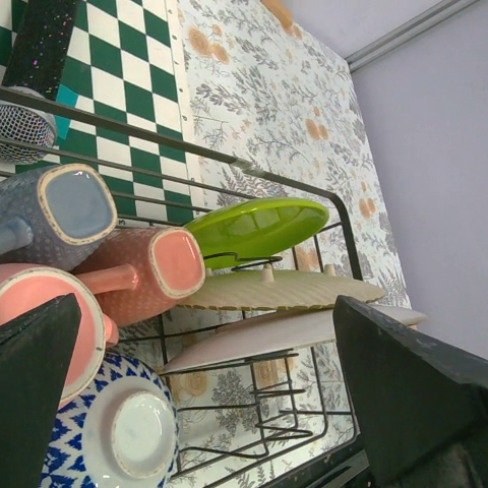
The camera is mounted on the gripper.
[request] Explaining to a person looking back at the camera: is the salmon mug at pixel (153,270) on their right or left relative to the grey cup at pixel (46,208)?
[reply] left
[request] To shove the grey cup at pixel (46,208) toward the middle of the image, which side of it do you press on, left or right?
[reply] left
